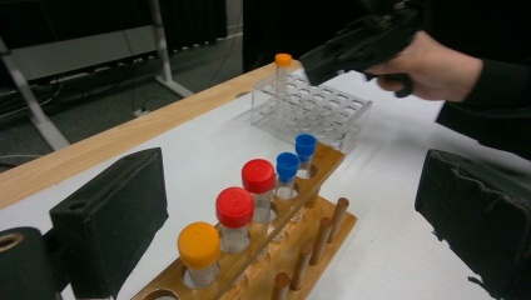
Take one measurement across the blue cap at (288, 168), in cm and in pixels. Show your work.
Physical size ≈ 2.0 cm
Endpoints: (288, 153), (288, 180)
Size in pixels = 180 − 153 = 27 px
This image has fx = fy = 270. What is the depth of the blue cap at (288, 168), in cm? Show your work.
Depth = focal length × physical size ÷ size in pixels = 270 × 2.0 ÷ 27 = 20.0 cm
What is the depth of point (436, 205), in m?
0.08
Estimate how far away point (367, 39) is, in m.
0.31
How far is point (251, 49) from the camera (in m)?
1.59
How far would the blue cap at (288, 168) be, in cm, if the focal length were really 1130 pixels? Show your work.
Depth = focal length × physical size ÷ size in pixels = 1130 × 2.0 ÷ 27 = 83.7 cm
